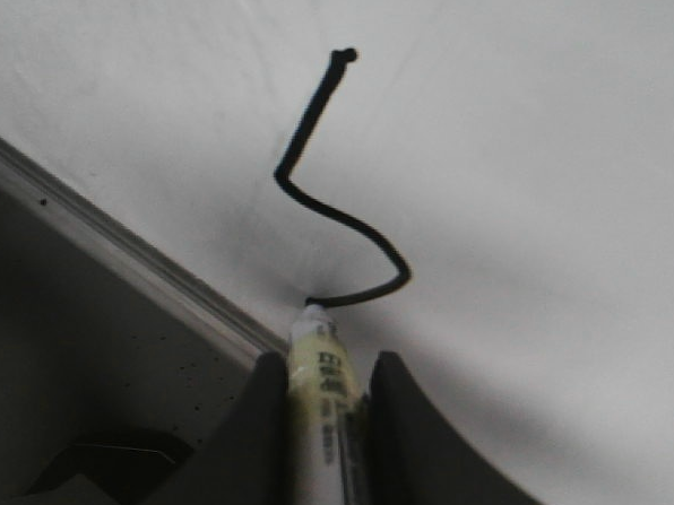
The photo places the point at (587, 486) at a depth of 6.5 inches.
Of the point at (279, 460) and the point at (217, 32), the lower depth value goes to the point at (279, 460).
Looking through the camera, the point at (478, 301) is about 6.2 inches away.
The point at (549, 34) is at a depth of 5.1 inches.
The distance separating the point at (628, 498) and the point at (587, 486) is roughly 0.4 inches.
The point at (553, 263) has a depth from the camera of 5.8 inches.
